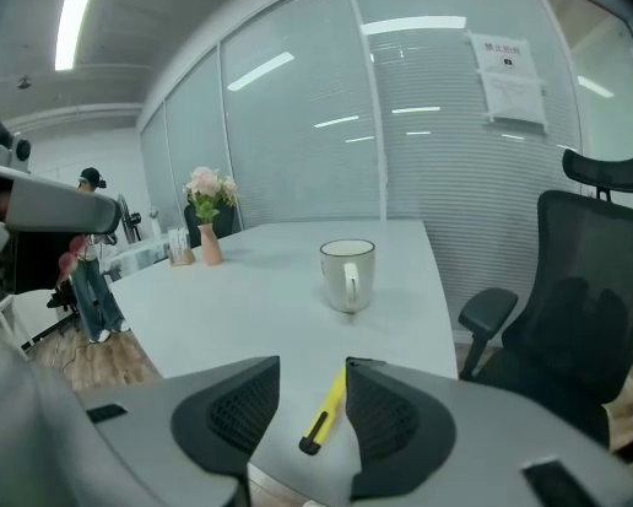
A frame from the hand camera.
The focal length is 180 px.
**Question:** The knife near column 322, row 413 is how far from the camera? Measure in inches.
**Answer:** 4.8in

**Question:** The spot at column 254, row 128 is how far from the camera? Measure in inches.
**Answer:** 44.6in

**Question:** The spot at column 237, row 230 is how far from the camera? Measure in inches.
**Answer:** 59.7in

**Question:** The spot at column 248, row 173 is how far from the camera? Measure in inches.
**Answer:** 50.6in

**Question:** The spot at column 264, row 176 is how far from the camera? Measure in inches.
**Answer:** 48.3in

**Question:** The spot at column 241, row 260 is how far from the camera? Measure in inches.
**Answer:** 22.4in

